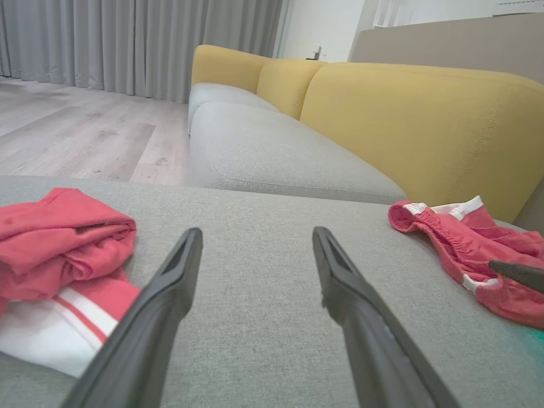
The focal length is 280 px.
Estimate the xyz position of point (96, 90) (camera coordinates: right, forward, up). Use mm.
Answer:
(-1935, 2953, 1249)

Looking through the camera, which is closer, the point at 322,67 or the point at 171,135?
the point at 322,67

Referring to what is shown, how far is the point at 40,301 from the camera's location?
168 millimetres

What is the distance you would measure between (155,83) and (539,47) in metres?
3.368

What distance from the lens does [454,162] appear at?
72.1 cm

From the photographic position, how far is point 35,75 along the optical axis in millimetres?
2832

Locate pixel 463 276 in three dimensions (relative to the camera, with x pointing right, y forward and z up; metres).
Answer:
(0.209, 0.304, -0.079)

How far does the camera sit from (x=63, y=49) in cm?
280.7

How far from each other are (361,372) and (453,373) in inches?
7.96

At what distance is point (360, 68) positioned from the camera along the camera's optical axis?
1212 mm

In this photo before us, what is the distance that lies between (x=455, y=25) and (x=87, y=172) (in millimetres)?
1640

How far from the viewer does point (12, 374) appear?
0.454 feet

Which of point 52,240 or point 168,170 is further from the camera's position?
point 168,170

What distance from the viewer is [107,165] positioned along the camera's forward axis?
1.306 m

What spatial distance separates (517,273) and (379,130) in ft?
2.678

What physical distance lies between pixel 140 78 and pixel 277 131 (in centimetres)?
293.8

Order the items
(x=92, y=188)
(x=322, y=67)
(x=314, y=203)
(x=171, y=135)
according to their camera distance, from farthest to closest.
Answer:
1. (x=171, y=135)
2. (x=322, y=67)
3. (x=314, y=203)
4. (x=92, y=188)

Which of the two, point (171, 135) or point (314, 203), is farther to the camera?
point (171, 135)

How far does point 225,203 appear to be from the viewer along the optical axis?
382 millimetres

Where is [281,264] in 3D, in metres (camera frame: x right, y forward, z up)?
(0.009, 0.274, -0.061)

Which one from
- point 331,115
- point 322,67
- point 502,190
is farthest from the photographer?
point 322,67

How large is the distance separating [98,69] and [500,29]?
3.515m

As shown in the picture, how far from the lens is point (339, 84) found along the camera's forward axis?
4.249 feet
